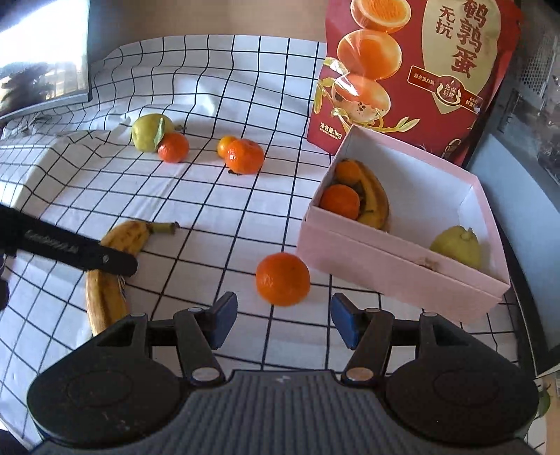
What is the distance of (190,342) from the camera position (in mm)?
70

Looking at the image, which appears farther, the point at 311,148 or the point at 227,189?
the point at 311,148

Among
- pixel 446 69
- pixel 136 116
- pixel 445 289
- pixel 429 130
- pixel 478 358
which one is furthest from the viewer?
pixel 136 116

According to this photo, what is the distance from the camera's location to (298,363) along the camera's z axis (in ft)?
0.583

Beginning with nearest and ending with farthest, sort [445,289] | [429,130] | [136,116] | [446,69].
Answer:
[445,289], [446,69], [429,130], [136,116]

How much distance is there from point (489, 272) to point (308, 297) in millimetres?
183

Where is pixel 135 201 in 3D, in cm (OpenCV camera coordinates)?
(-17.5, -4.1, 27.5)

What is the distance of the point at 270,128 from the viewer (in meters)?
0.393

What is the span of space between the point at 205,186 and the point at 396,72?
283mm

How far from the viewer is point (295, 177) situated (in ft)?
1.093

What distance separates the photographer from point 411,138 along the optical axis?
1.017 feet

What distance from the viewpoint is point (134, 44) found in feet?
1.102

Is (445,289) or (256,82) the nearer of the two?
(445,289)

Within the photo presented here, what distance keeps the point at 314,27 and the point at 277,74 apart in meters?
0.107

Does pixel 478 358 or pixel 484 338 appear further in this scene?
pixel 484 338

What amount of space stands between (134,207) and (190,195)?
0.069 metres

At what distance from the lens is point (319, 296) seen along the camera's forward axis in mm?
220

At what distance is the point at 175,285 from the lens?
0.211 meters

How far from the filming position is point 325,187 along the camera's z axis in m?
0.248

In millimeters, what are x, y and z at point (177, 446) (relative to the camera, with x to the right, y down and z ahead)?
(-19, 38, 33)

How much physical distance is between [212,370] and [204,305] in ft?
0.502

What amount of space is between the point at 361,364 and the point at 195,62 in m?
0.501

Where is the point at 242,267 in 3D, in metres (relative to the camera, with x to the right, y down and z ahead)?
(-0.036, 0.028, 0.232)
